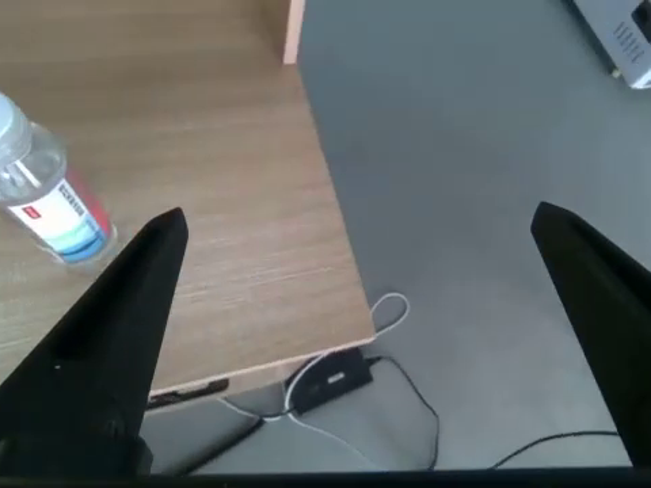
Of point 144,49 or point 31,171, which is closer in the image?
point 31,171

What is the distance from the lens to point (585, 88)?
1.57 metres

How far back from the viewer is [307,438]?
1050 millimetres

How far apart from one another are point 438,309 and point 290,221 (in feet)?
2.83

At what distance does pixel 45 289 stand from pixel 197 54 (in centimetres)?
29.3

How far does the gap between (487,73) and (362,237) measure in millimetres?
774

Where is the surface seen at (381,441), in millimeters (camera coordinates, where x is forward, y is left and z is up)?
(1082, -138, -487)

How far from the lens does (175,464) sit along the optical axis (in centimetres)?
97.8

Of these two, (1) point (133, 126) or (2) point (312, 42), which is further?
(2) point (312, 42)

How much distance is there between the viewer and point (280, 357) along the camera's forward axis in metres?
0.40

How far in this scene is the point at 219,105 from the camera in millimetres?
473

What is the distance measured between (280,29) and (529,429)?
1.16 meters

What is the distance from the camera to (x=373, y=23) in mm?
1460

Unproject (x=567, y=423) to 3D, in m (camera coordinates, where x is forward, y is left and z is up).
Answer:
(1.190, -0.657, -0.489)

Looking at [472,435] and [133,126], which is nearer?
[133,126]

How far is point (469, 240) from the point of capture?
4.232ft

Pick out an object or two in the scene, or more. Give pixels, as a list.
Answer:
- white-capped clear bottle (23, 183)

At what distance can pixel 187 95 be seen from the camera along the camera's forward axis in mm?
470
